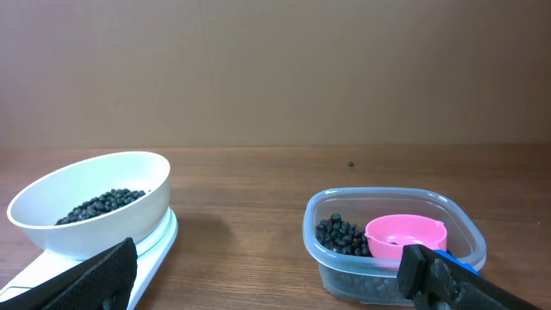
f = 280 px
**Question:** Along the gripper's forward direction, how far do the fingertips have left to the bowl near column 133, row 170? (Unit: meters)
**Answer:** Approx. 0.283m.

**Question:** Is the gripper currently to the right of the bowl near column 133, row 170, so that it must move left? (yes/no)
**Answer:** Yes.

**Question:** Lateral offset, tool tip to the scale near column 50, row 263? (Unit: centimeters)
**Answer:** Left: 26.1cm.

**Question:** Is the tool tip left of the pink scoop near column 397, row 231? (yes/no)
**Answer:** Yes.

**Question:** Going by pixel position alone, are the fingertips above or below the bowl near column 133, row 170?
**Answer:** Below.

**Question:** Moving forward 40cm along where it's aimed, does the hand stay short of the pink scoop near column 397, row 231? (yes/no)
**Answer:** No.

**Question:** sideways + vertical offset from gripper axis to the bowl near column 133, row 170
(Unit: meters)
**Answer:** Left: 0.204m, down: 0.118m.

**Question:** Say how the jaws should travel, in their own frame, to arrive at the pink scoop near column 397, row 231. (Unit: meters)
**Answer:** Right: 0.133m, down: 0.129m, forward: 0.168m.

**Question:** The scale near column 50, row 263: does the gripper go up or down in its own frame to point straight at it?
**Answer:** Down.

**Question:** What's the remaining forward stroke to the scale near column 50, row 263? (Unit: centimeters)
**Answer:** Approx. 16.7cm.

